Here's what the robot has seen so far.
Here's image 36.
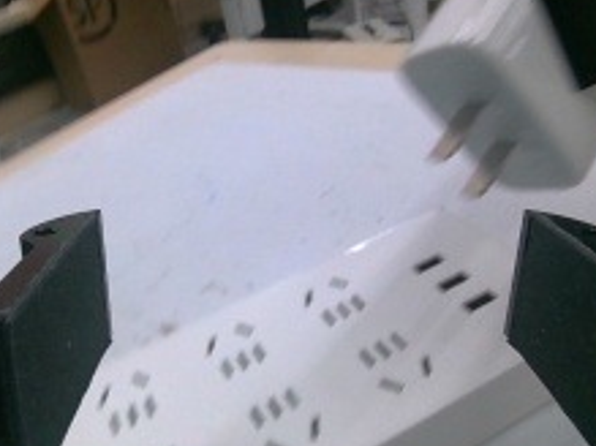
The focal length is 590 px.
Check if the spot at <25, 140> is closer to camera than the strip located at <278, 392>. No
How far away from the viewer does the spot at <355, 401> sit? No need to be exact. 186 millimeters
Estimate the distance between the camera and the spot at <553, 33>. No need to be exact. 129 millimeters
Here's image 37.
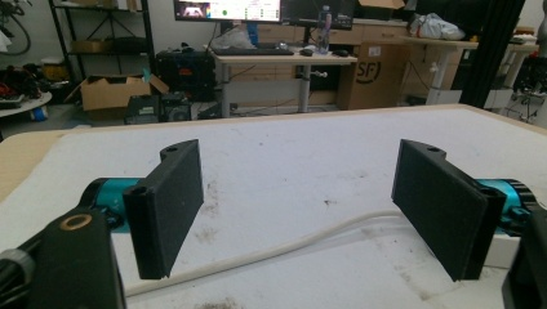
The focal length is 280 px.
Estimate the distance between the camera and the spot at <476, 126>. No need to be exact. 528 millimeters
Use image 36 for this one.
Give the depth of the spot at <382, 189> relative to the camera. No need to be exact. 346 millimeters
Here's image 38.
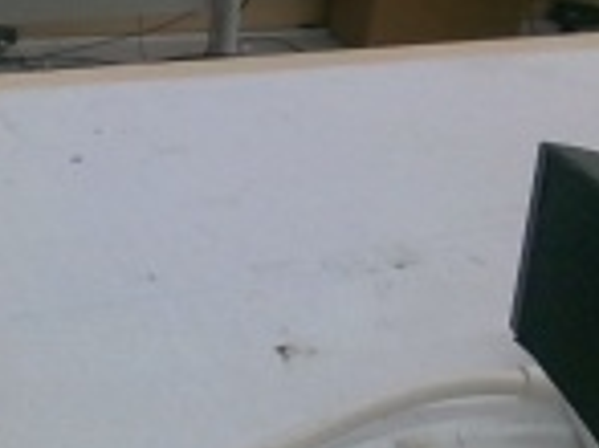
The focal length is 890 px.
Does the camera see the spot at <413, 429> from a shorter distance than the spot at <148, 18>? Yes
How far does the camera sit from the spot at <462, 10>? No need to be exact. 2867 millimeters
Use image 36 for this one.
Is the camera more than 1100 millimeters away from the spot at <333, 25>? Yes
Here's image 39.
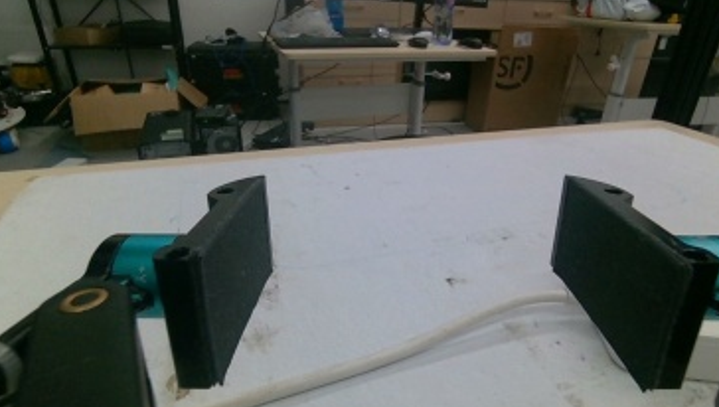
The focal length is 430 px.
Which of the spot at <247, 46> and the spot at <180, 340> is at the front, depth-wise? The spot at <180, 340>
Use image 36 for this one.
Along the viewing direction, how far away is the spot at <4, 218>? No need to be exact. 398 millimeters
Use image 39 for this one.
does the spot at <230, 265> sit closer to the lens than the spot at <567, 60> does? Yes
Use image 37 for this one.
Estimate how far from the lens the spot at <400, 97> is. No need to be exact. 2864 millimeters
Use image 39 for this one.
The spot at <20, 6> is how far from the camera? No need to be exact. 2500 millimeters
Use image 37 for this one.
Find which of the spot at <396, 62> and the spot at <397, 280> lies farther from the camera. The spot at <396, 62>
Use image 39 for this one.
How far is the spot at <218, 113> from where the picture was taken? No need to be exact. 1731 millimeters
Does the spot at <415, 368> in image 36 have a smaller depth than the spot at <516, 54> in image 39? Yes
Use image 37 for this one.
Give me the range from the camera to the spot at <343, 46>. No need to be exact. 2670 millimeters
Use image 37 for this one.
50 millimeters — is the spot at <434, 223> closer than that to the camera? No
